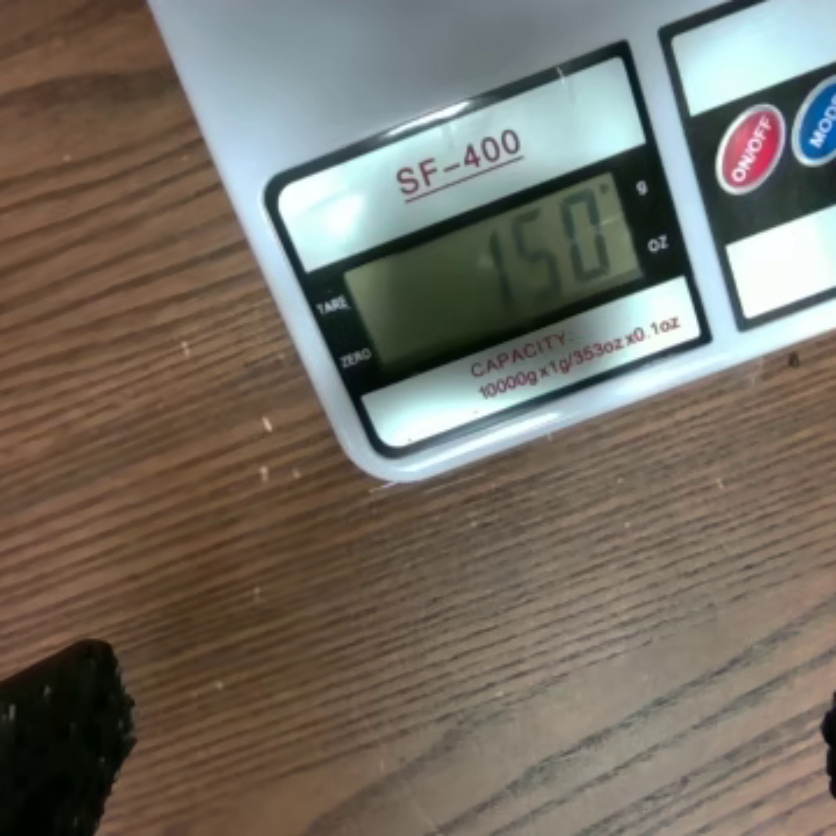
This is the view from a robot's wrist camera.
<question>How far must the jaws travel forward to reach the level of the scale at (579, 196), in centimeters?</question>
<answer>6.8 centimeters.</answer>
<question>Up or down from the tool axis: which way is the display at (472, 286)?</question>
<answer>Up.</answer>
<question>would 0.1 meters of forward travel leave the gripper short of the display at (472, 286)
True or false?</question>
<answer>False.</answer>
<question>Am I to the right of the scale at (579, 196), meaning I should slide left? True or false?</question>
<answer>False.</answer>
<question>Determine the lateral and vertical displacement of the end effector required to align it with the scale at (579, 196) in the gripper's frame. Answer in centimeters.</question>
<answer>1.5 centimeters to the right, then 4.9 centimeters up.</answer>
